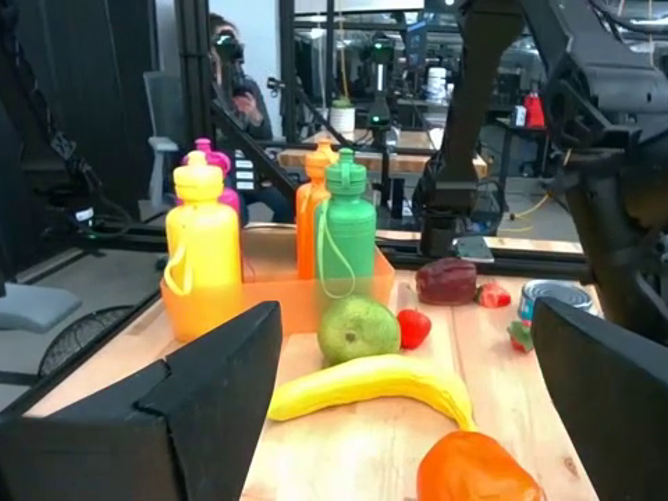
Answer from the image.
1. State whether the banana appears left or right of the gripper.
left
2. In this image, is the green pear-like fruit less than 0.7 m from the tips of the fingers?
yes
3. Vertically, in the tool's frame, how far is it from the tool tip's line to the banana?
0.19 m down
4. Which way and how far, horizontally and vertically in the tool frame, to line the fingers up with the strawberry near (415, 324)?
0.03 m right, 0.20 m down
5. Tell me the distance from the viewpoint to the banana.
0.39 m
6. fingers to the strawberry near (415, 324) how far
0.39 m
